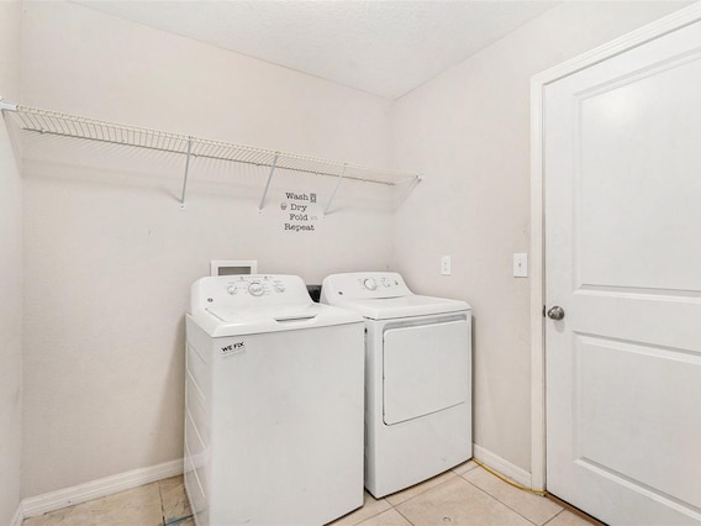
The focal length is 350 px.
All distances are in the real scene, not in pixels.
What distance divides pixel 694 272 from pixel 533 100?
1.04m

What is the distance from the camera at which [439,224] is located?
90.6 inches

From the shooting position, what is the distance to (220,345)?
1.29 meters

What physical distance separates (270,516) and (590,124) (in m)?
2.14

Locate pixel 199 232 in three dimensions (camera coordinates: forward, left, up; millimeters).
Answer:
(2027, 854, 171)

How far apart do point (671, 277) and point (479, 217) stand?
93cm

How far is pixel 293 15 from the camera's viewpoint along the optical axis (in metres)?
1.81

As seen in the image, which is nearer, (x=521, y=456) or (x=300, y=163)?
(x=521, y=456)

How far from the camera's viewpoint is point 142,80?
1904mm

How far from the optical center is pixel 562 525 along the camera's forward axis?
1478 mm

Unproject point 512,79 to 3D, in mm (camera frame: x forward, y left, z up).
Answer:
(1848, -877, 987)

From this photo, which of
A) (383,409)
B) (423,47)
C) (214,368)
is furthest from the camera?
(423,47)

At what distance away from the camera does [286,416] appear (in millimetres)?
1419

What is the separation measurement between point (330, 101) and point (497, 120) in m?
1.15

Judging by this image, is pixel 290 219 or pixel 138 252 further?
pixel 290 219

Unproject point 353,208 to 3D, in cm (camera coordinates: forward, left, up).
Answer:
(255, -3, 40)

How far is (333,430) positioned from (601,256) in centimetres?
140

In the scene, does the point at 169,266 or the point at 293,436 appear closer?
the point at 293,436

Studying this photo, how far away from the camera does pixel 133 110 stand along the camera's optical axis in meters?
1.88

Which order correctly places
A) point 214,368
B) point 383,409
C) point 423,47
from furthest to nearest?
point 423,47 > point 383,409 > point 214,368

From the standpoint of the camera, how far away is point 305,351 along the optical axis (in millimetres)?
1464

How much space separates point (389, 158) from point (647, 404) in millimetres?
2149

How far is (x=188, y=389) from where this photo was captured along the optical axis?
1.82 meters
